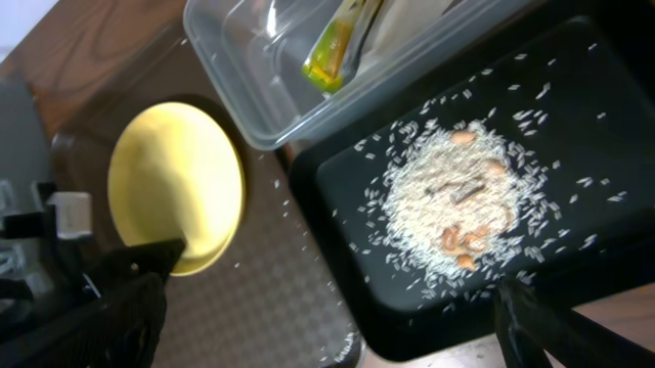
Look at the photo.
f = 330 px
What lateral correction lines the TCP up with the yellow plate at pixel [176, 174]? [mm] 168 millimetres left, more or less.
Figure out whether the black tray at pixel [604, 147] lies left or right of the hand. Right for the black tray at pixel [604, 147].
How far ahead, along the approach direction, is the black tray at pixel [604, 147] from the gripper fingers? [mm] 154 millimetres along the approach axis.
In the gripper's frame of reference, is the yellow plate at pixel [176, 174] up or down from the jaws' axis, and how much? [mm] Move the gripper 75 millimetres down.
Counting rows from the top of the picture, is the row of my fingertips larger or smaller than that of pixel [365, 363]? The row number is smaller for the fingertips.
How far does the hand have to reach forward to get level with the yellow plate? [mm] 270 millimetres or so.
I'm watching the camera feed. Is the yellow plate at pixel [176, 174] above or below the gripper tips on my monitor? The yellow plate at pixel [176, 174] appears above the gripper tips in the picture.
